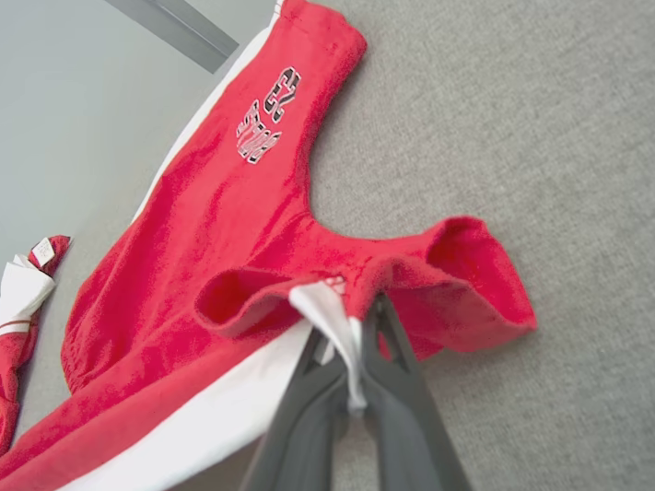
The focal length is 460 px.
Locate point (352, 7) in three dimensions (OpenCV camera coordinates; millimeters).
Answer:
(15, -147, 288)

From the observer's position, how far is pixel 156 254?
12.78 inches

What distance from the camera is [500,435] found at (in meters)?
0.144

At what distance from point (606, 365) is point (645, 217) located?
4.6 centimetres

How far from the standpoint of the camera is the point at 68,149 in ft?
2.925

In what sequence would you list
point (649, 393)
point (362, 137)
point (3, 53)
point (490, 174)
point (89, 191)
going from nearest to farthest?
point (649, 393) → point (490, 174) → point (362, 137) → point (3, 53) → point (89, 191)

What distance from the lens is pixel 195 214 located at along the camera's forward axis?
30.4cm

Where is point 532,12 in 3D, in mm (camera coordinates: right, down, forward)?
(84, -96, 187)

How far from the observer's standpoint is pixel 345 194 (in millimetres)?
225

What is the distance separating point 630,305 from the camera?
0.426 ft

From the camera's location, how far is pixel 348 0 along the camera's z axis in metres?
0.295

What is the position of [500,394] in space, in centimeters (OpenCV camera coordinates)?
(5.8, 5.0, 14.7)

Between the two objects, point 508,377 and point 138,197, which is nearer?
point 508,377

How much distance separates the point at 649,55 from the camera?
0.149 m

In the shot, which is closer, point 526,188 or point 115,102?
point 526,188

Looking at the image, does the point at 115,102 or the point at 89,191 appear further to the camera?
the point at 89,191

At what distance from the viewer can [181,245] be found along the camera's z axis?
30.1 centimetres

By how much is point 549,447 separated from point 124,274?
0.935 feet

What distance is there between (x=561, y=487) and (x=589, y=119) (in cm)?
12.1

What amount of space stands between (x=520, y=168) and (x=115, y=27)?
751 millimetres

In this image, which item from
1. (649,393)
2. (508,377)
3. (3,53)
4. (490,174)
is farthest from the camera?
(3,53)

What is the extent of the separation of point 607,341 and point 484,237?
0.050 m

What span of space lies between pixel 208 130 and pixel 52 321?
32.5 cm
